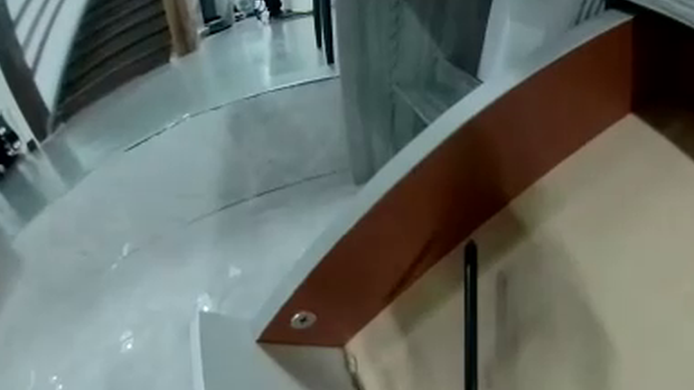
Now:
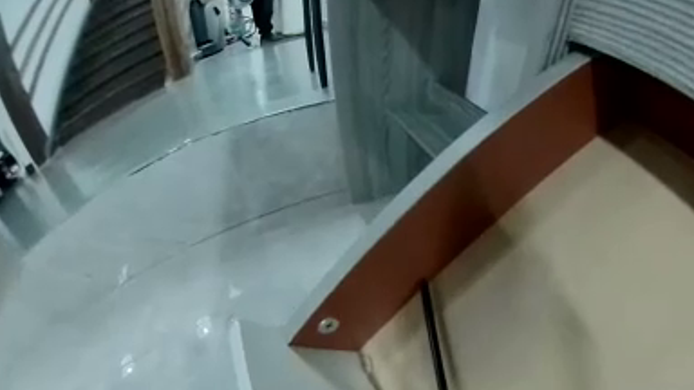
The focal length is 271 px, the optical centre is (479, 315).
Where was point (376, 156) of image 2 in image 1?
[381, 134]
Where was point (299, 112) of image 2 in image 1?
[302, 88]
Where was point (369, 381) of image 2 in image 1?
[351, 383]
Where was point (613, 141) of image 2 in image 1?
[650, 121]
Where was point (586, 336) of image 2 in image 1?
[607, 347]
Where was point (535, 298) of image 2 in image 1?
[549, 298]
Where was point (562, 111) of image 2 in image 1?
[594, 76]
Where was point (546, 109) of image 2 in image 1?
[576, 70]
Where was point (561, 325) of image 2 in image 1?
[578, 332]
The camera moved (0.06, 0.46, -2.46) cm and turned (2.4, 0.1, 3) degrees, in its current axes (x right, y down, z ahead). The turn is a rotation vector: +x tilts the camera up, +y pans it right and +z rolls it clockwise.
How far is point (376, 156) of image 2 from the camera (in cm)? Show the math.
In image 1: (381, 134)
Lens distortion: too large to triangulate
Depth by eye: about 64.7 cm
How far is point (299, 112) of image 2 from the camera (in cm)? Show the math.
In image 1: (302, 88)
Lens distortion: too large to triangulate
Depth by eye: about 51.5 cm
